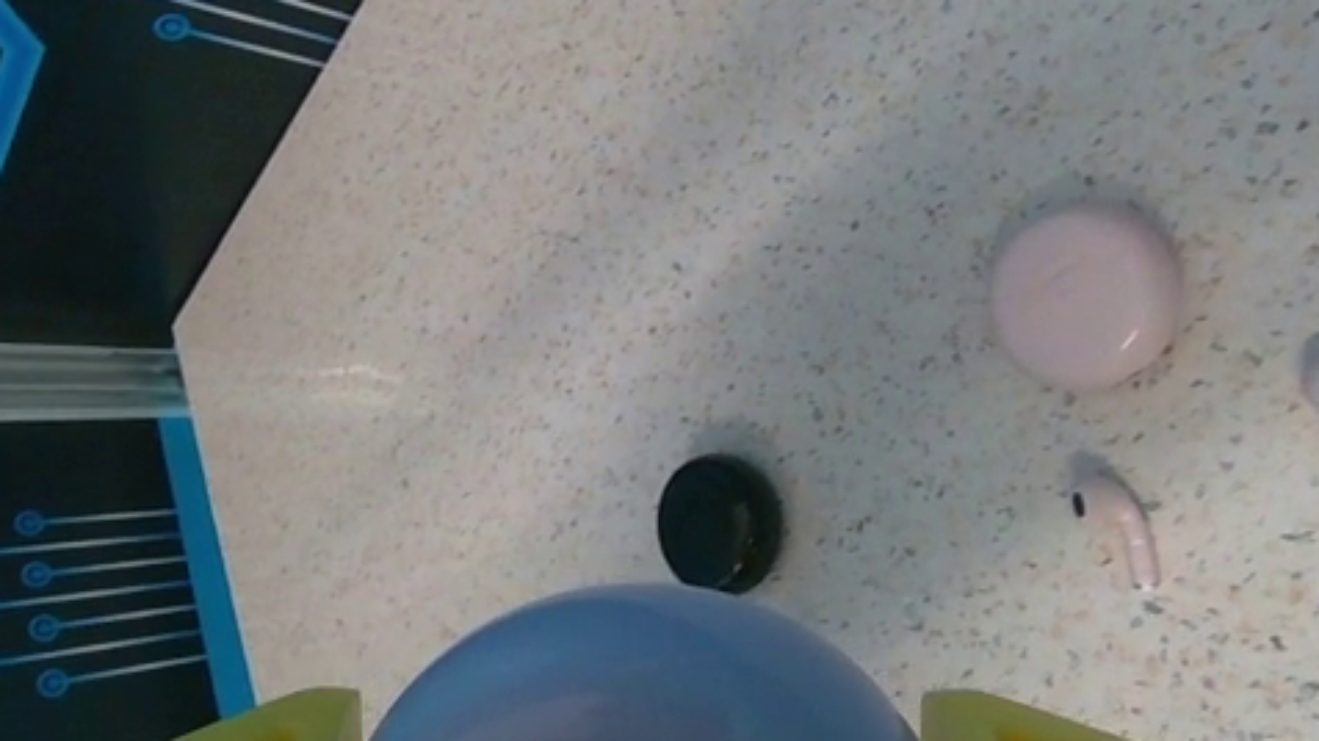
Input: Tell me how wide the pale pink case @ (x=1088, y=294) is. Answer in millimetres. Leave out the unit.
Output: 47
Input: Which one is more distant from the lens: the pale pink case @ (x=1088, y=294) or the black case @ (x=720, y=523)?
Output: black case
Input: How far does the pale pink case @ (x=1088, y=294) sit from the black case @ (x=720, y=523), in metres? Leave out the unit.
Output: 0.145
